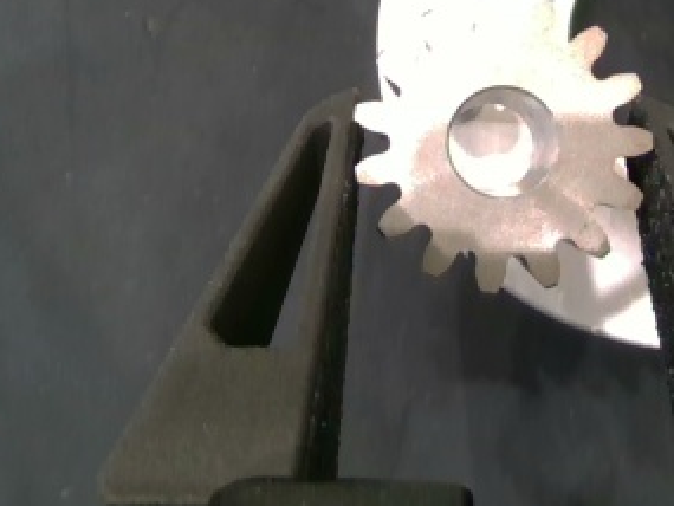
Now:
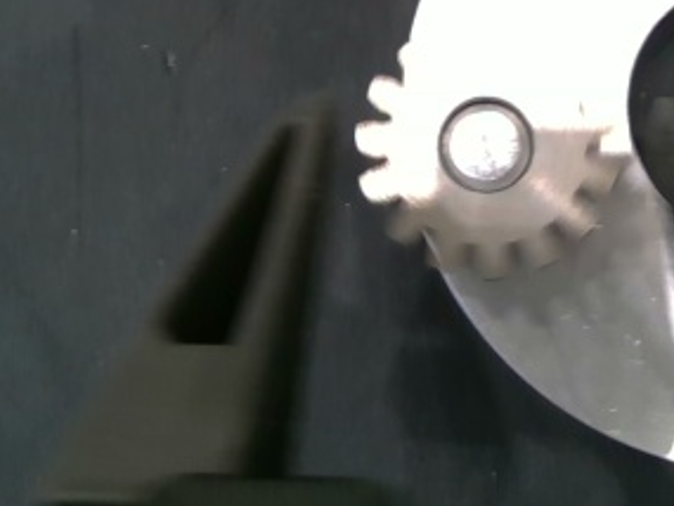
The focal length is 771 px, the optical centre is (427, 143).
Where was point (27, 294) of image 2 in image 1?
[31, 234]
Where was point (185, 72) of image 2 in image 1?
[168, 32]
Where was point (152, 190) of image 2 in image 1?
[141, 137]
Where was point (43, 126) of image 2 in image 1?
[42, 85]
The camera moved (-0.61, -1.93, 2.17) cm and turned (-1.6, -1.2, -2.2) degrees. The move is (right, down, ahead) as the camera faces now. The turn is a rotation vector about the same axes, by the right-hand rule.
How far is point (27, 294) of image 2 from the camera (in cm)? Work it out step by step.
Match in image 1: (31, 234)
Lens distortion: small
With the camera's turn undone = (31, 234) rotated by (1.6, 1.2, 2.2) degrees = (49, 197)
Disparity in y = 197 − 294 = -97 px
Pixels from centre = 197 − 143 = 54 px
Depth = (focal length × move down − pixels from centre × move ahead) / disparity = (771 × (-1.93) − 54 × 2.17) / (-97) = (-1488.03 − 117.18) / (-97) = -1605.21 / (-97) = 16.5 cm
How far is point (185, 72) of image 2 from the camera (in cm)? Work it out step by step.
Match in image 1: (168, 32)
Lens distortion: small
With the camera's turn undone = (168, 32) rotated by (1.6, 1.2, 2.2) degrees = (190, 1)
Disparity in y = 1 − 72 = -71 px
Pixels from centre = 1 − 143 = -142 px
Depth = (focal length × move down − pixels from centre × move ahead) / disparity = (771 × (-1.93) − (-142) × 2.17) / (-71) = (-1488.03 − (-308.14)) / (-71) = -1179.89 / (-71) = 16.6 cm
